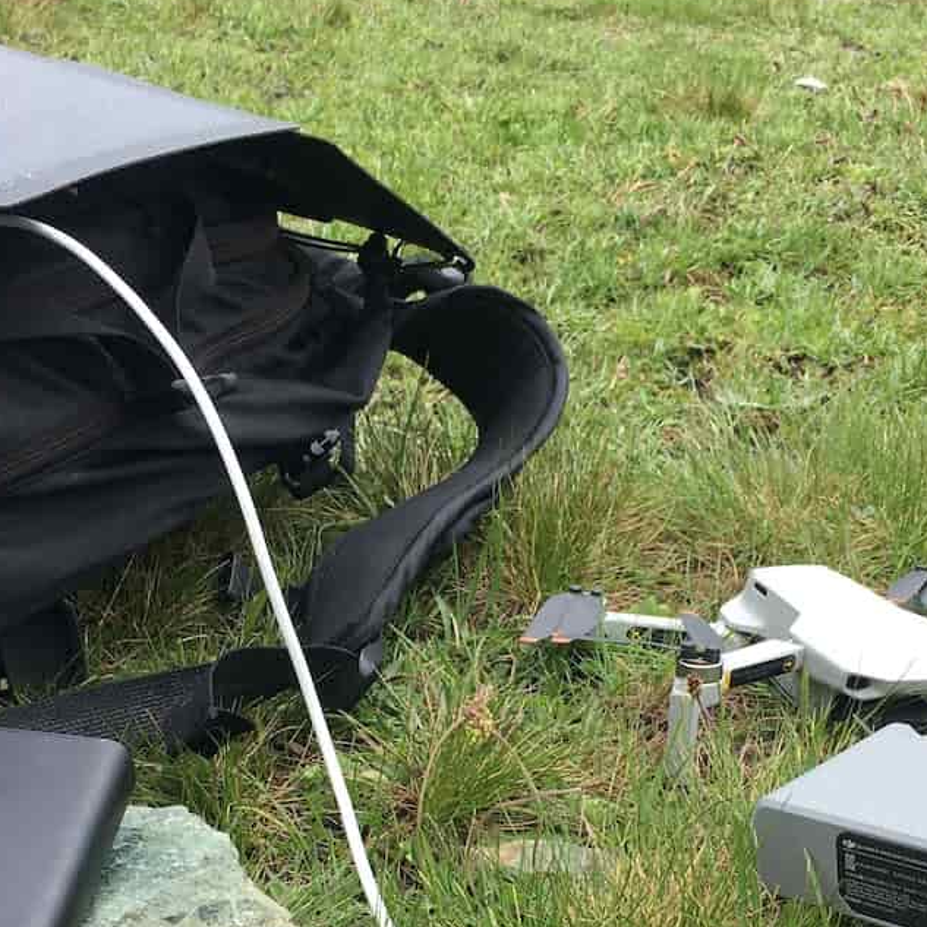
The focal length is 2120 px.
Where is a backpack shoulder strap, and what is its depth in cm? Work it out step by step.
Location: (365, 554)
Edges: (158, 743), (554, 334)
Size in pixels = √((554 − 158)² + (743 − 334)²) = 569 px
Real size ≈ 18.7 cm
Distance = focal length × real size / size in pixels = 2120 × 18.7 / 569 = 69.7 cm
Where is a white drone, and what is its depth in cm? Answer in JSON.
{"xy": [844, 643], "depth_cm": 63.8}
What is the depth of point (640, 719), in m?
0.68
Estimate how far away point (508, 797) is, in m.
0.63
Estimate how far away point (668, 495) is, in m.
0.82
